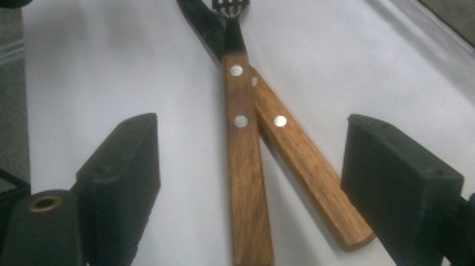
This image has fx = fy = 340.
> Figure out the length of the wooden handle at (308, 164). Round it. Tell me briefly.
Looks like 9 cm.
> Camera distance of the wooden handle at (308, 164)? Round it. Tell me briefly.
Around 14 cm.
